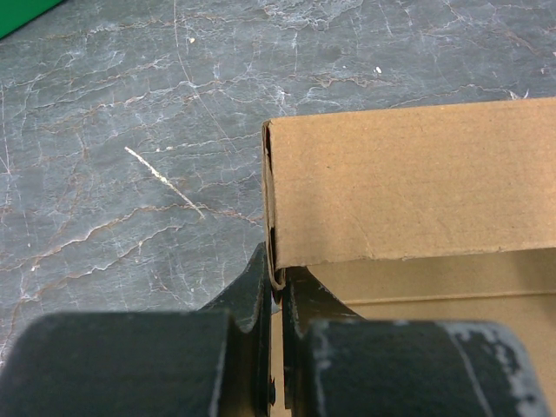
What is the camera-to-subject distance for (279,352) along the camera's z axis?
0.10m

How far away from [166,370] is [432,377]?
0.078ft

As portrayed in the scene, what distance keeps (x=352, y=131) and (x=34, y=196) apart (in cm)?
20.2

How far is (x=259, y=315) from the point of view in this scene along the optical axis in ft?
0.25

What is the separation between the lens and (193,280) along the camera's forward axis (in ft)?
0.62

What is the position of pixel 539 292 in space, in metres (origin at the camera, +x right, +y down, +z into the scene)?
(0.134, 0.044, 0.177)

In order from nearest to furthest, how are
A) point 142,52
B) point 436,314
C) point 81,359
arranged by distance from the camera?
point 81,359, point 436,314, point 142,52

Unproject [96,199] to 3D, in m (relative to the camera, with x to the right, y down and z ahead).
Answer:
(-0.112, -0.006, 0.202)

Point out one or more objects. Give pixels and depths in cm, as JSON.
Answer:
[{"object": "paper box", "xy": [408, 182], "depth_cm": 9.4}]

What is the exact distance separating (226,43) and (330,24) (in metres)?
0.07

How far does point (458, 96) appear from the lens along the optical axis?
208 millimetres

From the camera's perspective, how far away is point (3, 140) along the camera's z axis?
21.6cm

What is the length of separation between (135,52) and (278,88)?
0.332 ft

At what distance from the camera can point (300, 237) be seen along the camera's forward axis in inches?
3.59

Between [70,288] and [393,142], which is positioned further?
[70,288]

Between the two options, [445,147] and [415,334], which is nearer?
[415,334]

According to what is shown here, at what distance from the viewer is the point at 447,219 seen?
0.09 m

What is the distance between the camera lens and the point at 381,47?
0.720 ft
